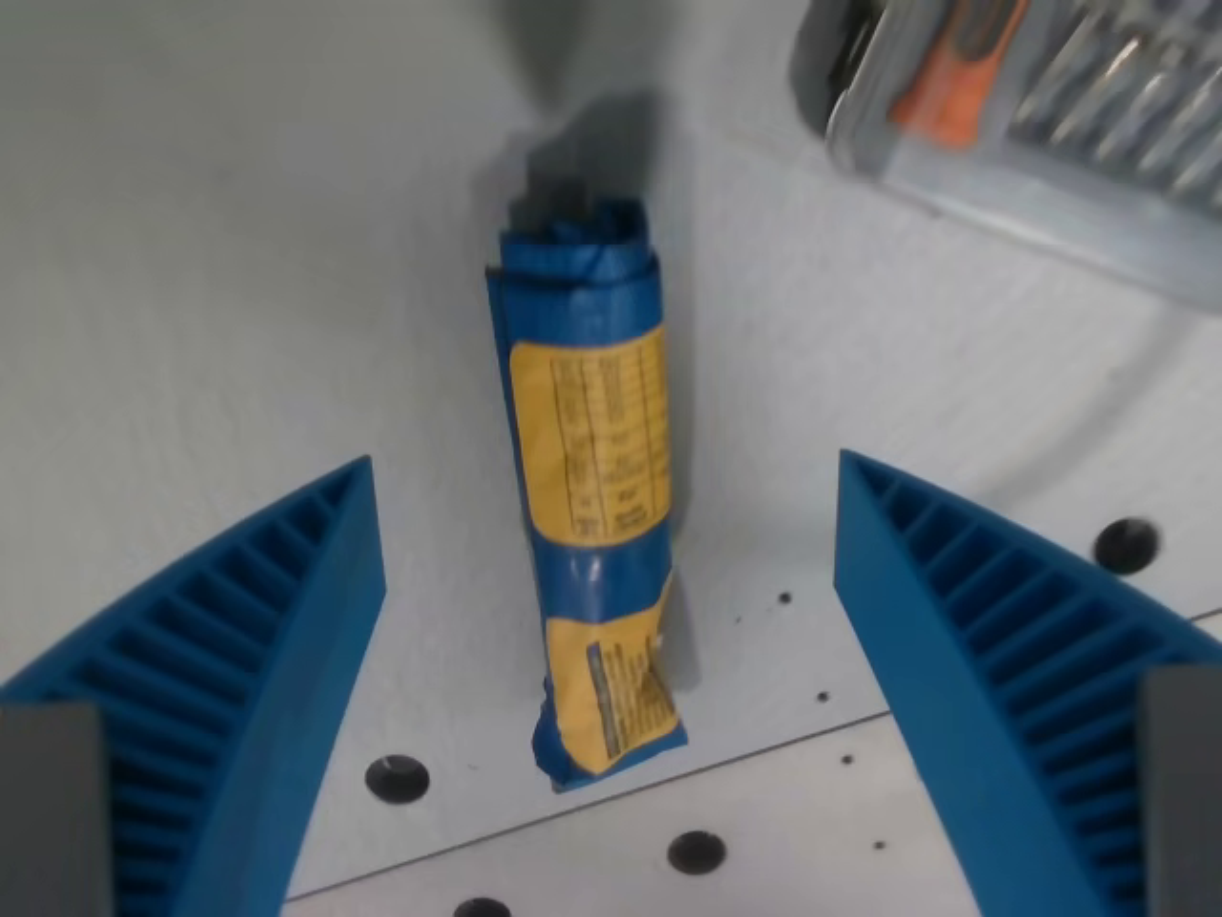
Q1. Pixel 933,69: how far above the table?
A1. around 17 millimetres

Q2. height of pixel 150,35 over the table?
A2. around 0 millimetres

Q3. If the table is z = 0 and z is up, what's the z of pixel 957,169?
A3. around 18 millimetres

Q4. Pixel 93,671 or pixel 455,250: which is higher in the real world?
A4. pixel 93,671

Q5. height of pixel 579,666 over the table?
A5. around 31 millimetres

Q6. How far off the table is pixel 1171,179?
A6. around 16 millimetres

